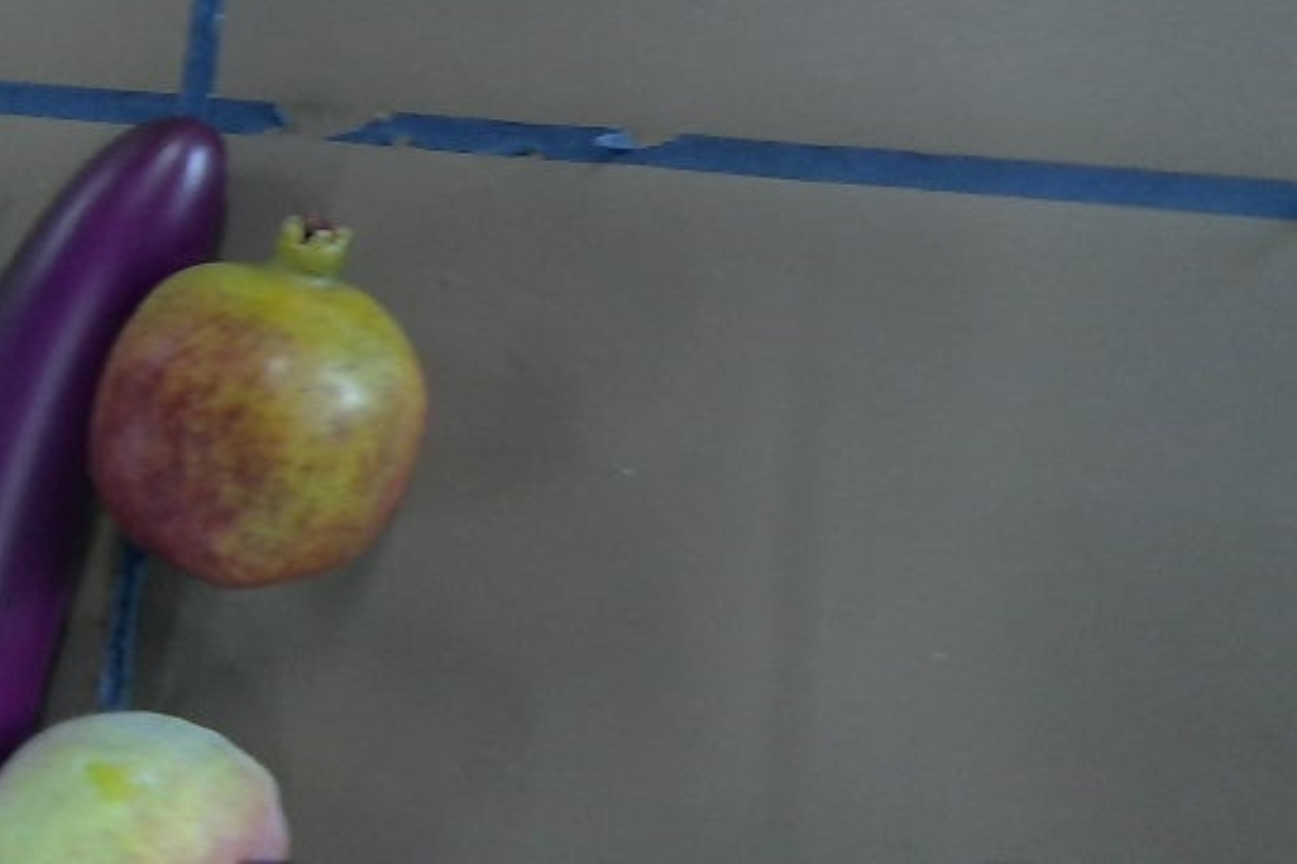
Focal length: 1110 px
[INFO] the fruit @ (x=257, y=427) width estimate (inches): 3.0
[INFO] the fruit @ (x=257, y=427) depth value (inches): 9.1
